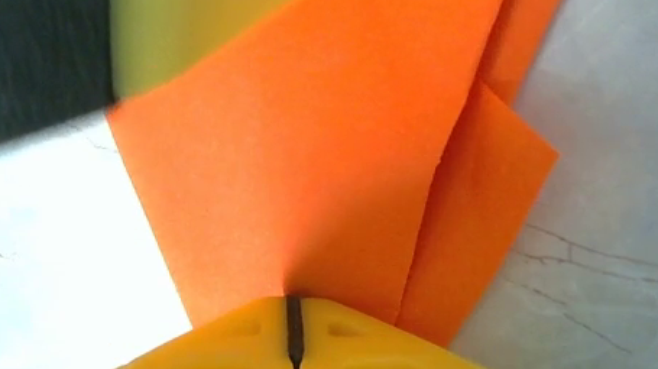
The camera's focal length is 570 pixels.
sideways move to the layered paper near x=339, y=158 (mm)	5 to the right
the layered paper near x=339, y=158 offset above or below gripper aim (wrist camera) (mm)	32 up
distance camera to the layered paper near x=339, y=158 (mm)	79
